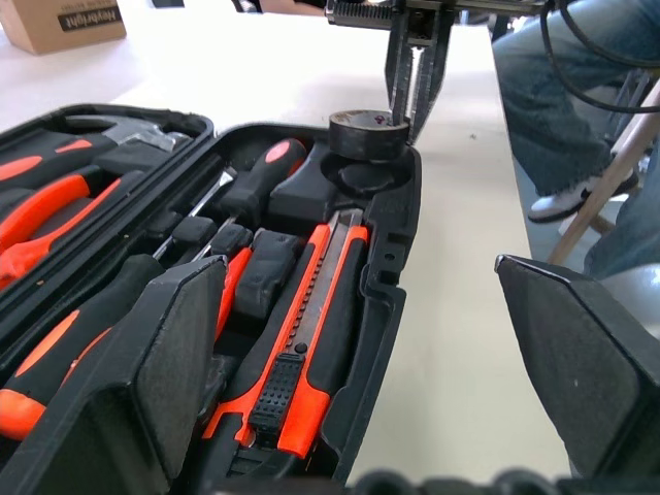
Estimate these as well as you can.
Operator: Camera-to-black-orange utility knife at (309, 339) range?
Robot: 16.3cm
Operator: Please tell me the depth of point (284, 336) as seen from the camera.
Robot: 16.5cm
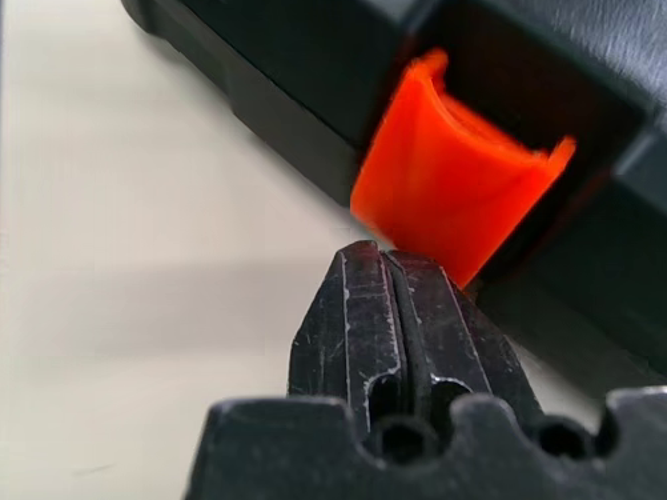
Operator: Camera-to-orange latch at (457, 182) range?
Robot: 7.6cm
Operator: Please tell me the depth of point (361, 134) as seen from the camera.
Robot: 9.6cm
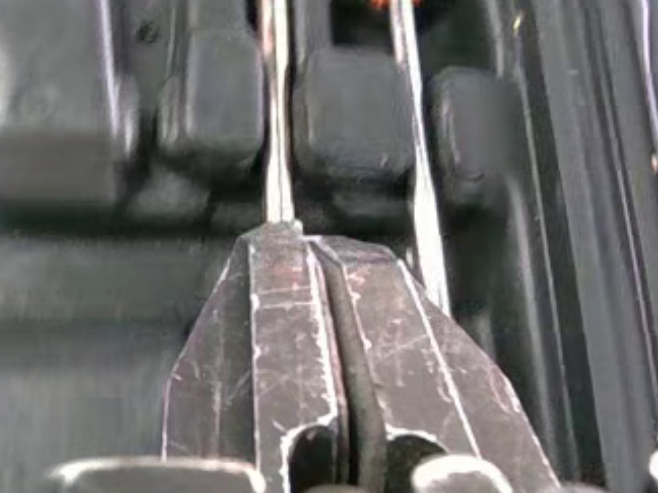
Operator: Camera-to-thin metal shaft at (275, 11) range?
Robot: 13.5cm
Operator: Please tell me the depth of point (332, 106) as seen from the camera.
Robot: 12.9cm
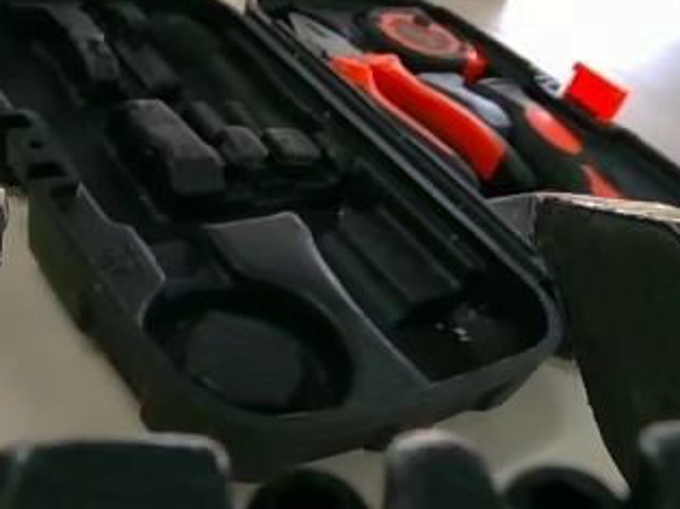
Operator: Camera-to-point (174, 224) range?
Robot: 27.9cm
Operator: Please tell me the depth of the tape measure at (414, 37) as seen from the camera.
Robot: 45.2cm
